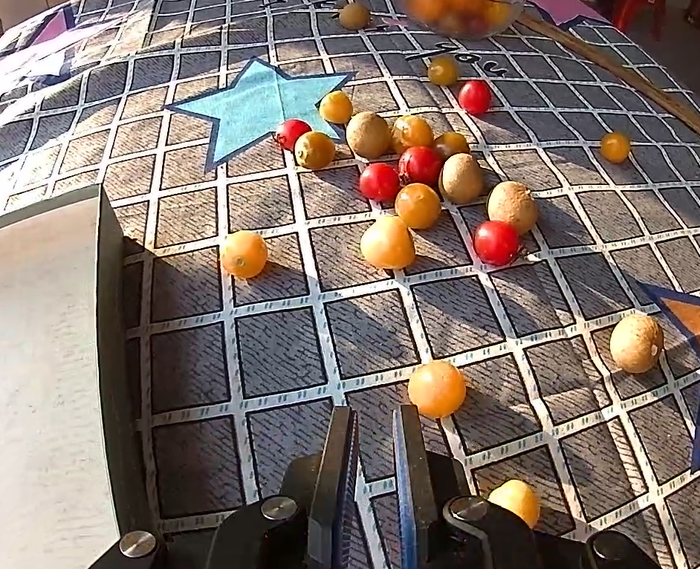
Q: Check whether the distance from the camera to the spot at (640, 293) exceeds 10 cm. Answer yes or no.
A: Yes.
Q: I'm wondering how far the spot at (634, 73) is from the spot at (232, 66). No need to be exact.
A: 38 cm.
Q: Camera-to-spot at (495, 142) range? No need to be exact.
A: 27 cm.
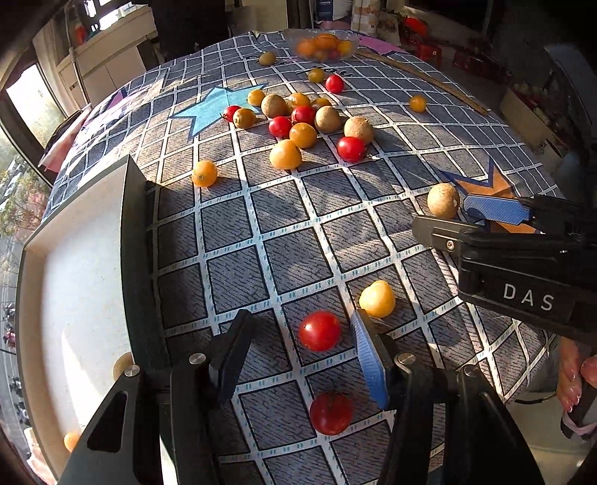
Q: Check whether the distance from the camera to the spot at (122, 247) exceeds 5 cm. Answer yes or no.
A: Yes.
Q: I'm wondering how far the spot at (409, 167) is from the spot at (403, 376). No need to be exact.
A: 17 cm.
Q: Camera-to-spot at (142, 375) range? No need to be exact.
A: 6 cm.
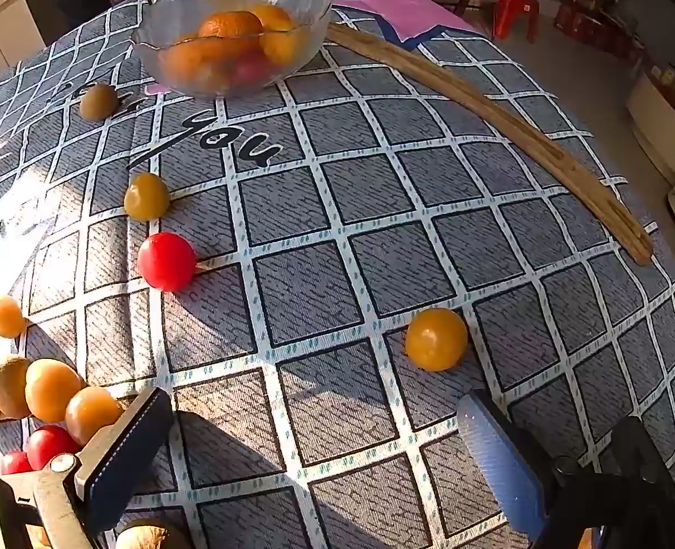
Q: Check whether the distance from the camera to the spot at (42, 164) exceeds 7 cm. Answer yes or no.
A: Yes.
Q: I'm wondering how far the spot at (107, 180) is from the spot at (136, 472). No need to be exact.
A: 15 cm.
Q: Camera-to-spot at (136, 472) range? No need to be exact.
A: 7 cm.
